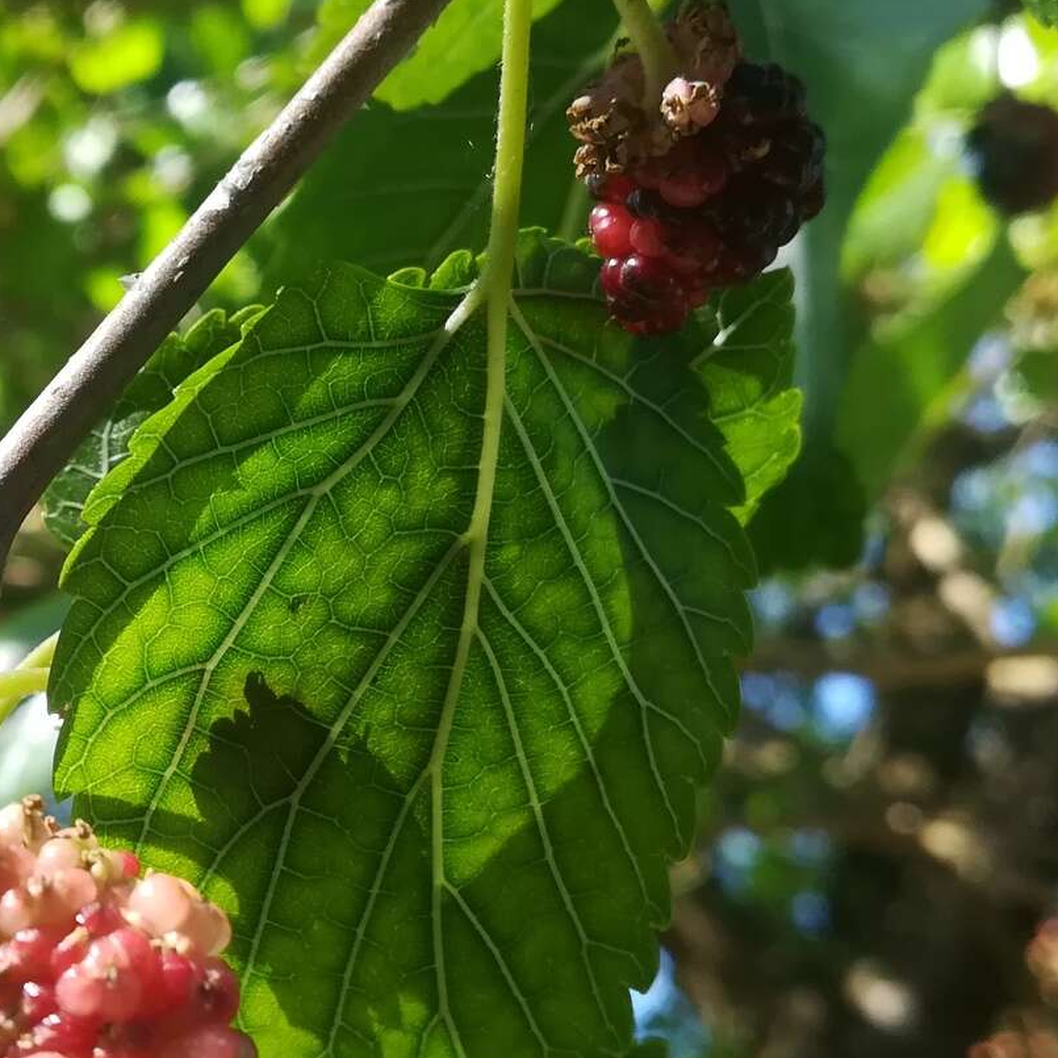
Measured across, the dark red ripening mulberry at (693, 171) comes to 13 millimeters.
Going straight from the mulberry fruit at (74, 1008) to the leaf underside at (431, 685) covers 29 millimeters.
